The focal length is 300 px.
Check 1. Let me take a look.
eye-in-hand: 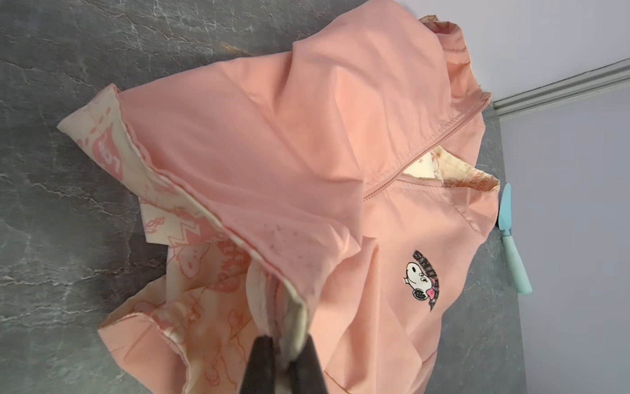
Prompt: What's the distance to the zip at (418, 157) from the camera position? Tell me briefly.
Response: Looks like 35.1 cm.

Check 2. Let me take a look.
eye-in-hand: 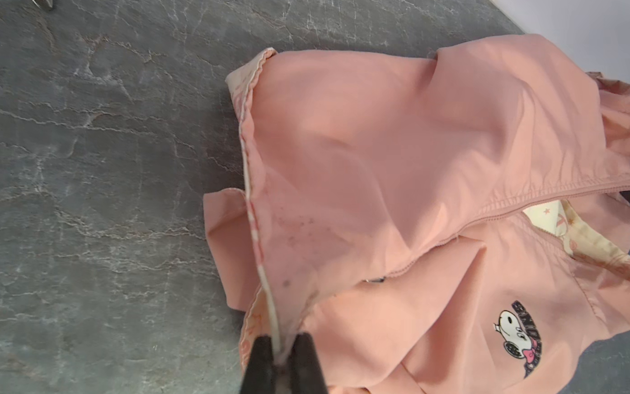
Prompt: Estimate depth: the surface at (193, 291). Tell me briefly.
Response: Close to 19.7 cm.

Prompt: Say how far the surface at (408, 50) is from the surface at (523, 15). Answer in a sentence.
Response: My estimate is 27.3 cm.

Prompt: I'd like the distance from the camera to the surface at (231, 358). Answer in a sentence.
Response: It's roughly 20.6 cm from the lens.

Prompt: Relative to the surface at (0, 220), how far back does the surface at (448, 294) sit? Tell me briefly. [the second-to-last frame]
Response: Around 22.4 cm deeper.

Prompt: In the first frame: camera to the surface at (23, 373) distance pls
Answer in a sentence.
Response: It's about 15.1 cm away.

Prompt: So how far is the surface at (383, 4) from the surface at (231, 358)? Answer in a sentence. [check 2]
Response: That's roughly 34.1 cm.

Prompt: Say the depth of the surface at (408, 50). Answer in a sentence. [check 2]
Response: It's 33.6 cm away.

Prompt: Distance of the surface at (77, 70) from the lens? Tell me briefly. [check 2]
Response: Estimated at 17.1 cm.

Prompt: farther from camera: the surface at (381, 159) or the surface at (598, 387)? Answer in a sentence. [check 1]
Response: The surface at (598, 387) is more distant.

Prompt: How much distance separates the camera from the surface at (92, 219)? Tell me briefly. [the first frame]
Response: Roughly 18.0 cm.

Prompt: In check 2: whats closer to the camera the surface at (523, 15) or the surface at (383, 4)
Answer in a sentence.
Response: The surface at (383, 4) sits closer.

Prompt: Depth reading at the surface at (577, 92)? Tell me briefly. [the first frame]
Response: Looks like 70.8 cm.

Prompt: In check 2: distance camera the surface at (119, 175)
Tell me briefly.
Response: Looks like 17.9 cm.

